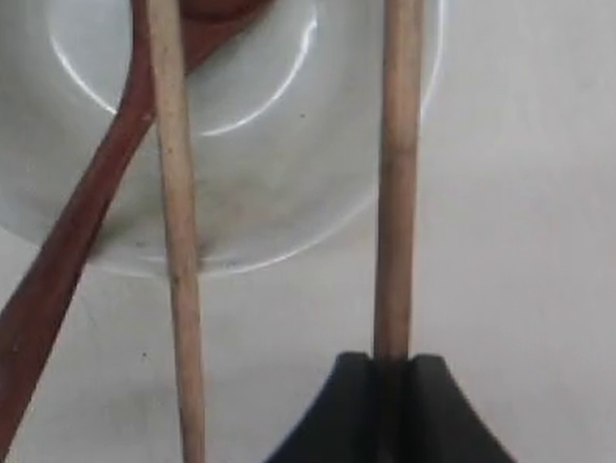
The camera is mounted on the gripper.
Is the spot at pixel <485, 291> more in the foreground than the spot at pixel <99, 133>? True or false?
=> False
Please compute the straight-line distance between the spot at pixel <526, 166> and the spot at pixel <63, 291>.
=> ~14.9 centimeters
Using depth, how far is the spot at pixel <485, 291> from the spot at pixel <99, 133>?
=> ~12.9 centimeters
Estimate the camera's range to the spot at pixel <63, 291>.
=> ~16.6 centimeters
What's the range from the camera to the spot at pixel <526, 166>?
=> ~24.5 centimeters
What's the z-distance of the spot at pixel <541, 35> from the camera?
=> ~23.8 centimeters
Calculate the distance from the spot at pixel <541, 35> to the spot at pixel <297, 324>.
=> ~12.0 centimeters
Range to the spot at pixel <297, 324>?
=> ~24.6 centimeters
